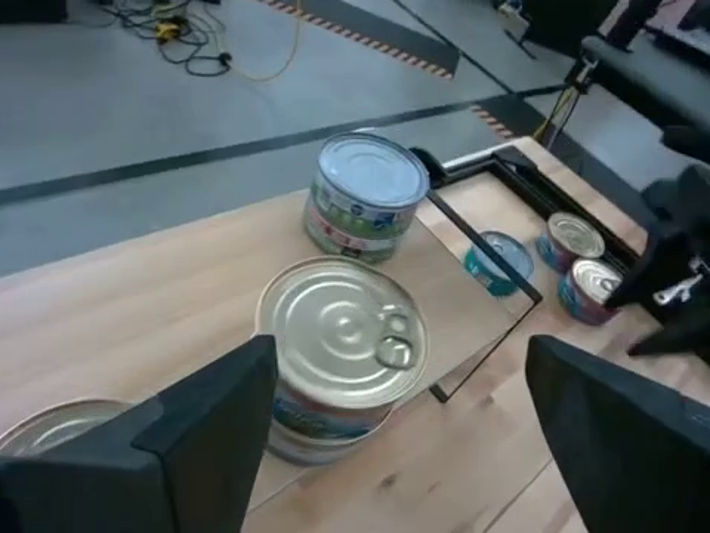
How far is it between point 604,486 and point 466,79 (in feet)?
10.598

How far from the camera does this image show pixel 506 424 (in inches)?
19.30

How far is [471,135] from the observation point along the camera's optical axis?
257.0cm

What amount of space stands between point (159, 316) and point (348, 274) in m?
0.131

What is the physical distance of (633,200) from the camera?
8.399 ft

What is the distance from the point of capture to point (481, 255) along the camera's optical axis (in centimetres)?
60.3

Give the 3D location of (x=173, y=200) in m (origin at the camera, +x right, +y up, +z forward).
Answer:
(-0.645, 0.234, 1.713)

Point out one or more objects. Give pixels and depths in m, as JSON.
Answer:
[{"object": "silver-lidded tin", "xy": [367, 172], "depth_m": 0.351}, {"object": "golden-lidded tin", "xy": [337, 329], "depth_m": 0.231}]

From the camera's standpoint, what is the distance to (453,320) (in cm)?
36.4

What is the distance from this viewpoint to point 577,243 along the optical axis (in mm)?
657

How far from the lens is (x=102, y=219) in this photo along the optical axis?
1.576m

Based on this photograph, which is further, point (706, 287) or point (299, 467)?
point (706, 287)

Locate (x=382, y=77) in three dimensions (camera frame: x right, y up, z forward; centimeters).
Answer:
(15.6, 107.1, 272.5)

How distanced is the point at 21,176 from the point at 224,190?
657 mm

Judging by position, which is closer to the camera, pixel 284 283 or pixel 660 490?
pixel 660 490

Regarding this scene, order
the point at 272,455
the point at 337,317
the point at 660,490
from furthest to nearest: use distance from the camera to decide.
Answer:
the point at 272,455
the point at 337,317
the point at 660,490

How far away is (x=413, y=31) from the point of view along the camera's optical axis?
324.7 cm

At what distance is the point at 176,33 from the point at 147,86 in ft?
1.669
